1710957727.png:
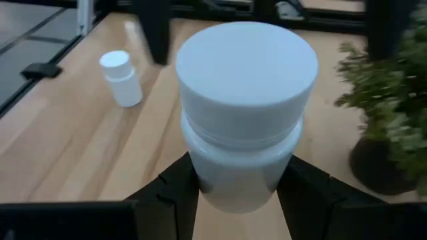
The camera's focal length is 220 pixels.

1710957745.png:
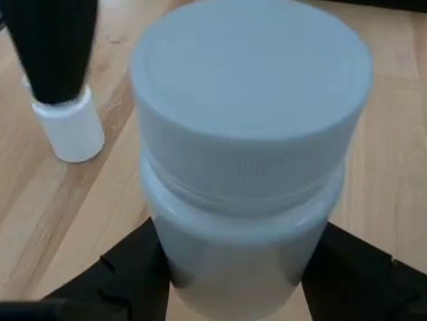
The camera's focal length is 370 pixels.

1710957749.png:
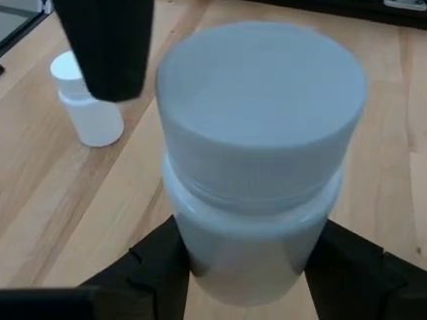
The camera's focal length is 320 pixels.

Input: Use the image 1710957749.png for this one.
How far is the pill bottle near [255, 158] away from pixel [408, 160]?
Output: approx. 271 mm
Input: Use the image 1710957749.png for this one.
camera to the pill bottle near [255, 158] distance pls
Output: approx. 49 mm
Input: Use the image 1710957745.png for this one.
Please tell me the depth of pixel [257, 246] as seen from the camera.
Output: approx. 64 mm
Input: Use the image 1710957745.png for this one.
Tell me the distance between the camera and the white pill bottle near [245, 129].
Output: approx. 48 mm
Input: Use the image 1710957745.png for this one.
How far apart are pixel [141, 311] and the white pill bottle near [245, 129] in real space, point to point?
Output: approx. 44 mm
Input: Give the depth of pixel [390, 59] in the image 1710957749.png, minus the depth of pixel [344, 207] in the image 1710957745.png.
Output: 101 mm
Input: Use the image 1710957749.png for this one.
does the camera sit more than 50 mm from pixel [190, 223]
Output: yes
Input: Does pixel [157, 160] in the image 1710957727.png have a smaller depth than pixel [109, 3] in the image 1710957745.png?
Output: yes
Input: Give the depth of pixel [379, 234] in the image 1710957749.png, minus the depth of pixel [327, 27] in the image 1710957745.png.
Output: 167 mm
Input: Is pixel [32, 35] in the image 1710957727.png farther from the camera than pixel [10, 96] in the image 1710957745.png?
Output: yes
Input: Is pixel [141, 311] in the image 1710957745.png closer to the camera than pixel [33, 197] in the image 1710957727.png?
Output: yes
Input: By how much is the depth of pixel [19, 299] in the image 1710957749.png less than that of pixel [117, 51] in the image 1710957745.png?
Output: 325 mm
